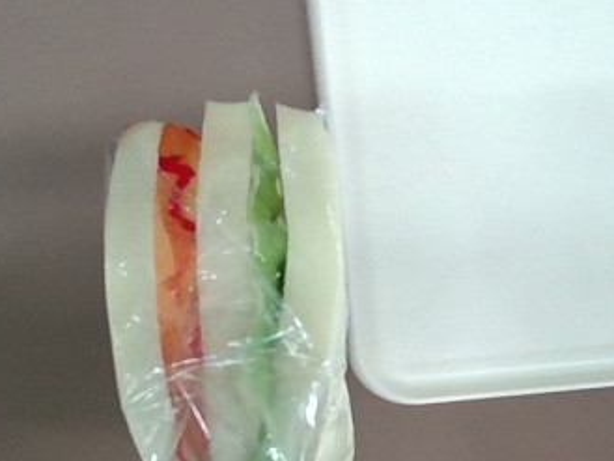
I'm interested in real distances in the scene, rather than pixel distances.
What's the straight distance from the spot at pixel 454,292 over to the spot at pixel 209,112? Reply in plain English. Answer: About 22.2 cm.
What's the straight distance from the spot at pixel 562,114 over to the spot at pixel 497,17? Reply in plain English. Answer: About 5.5 cm.
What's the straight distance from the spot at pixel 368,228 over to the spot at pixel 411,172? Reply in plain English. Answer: About 3.5 cm.
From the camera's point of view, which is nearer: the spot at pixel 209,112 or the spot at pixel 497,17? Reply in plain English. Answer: Pretty sure it's the spot at pixel 209,112.
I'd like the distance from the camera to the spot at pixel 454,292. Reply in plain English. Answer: Estimated at 36.5 cm.
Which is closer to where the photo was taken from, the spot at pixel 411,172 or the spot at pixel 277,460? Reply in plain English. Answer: The spot at pixel 277,460 sits closer.
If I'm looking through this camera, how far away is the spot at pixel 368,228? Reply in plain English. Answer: Somewhere near 35.7 cm.
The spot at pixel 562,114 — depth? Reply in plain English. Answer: 33.6 cm, roughly.
